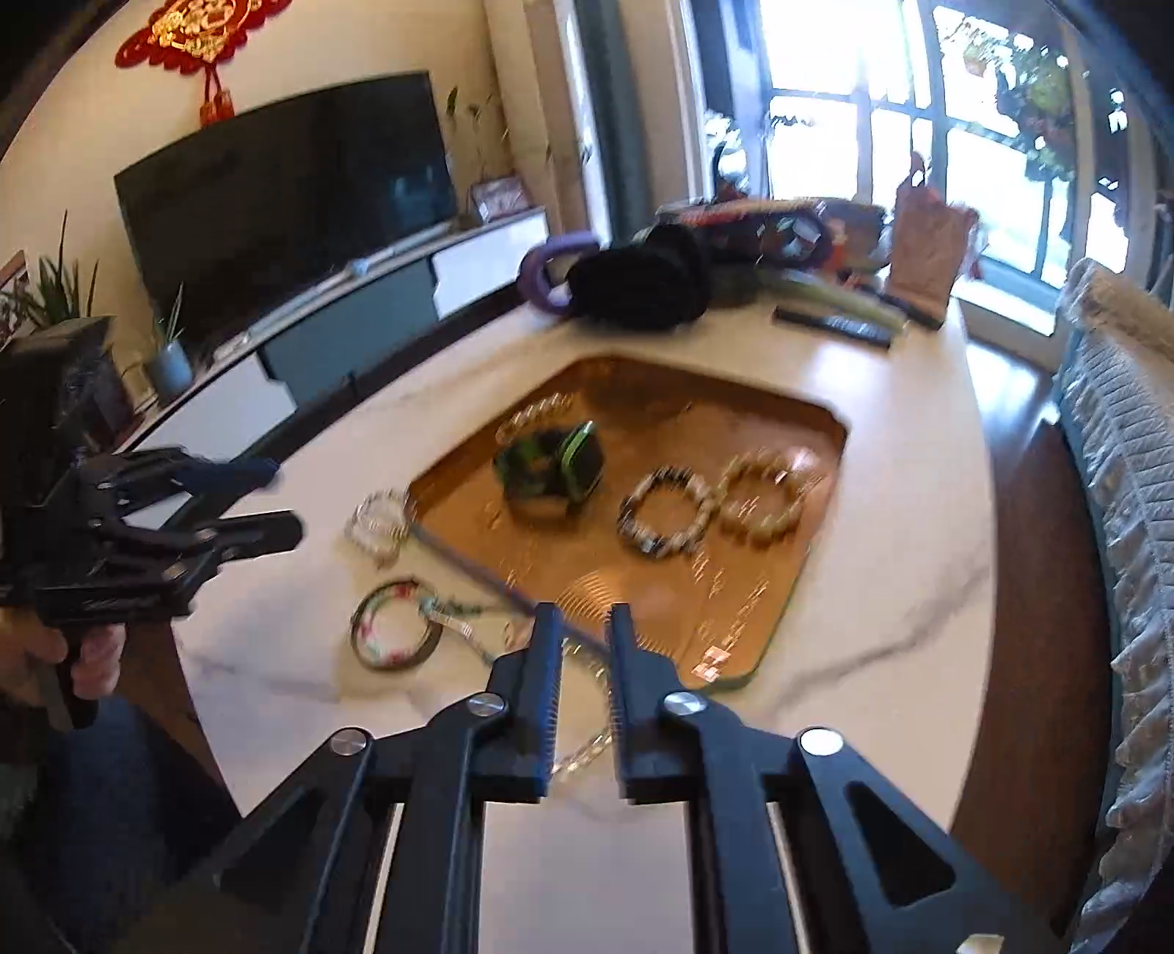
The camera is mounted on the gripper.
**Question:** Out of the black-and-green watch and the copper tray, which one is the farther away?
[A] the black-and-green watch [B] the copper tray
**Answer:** B

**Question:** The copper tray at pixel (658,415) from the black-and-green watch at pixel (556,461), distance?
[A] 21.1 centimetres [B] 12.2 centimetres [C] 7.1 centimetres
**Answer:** B

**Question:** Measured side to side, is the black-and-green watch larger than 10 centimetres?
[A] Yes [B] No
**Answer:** B

